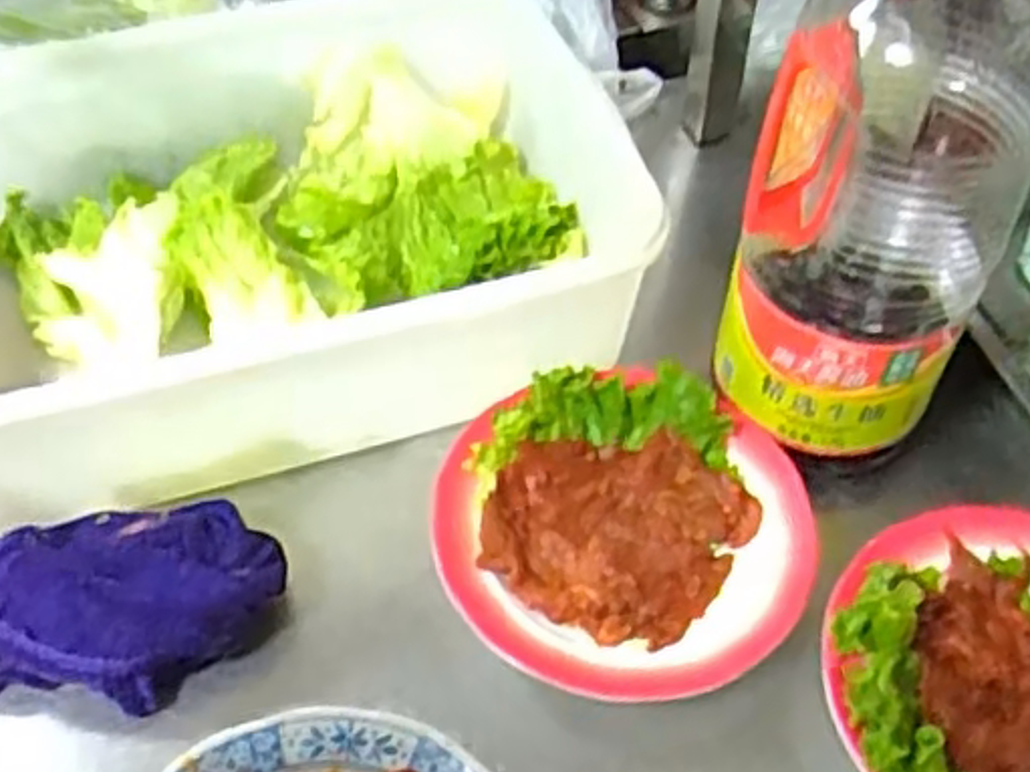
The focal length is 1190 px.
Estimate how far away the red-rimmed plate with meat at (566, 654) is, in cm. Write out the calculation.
Edge pixels: (432, 548), (819, 548)
Actual size: about 17.4 cm
Size in pixels = 819 - 432 = 387 px
Depth = focal length * actual size / size in pixels = 1190 * 17.4 / 387 = 53.5 cm
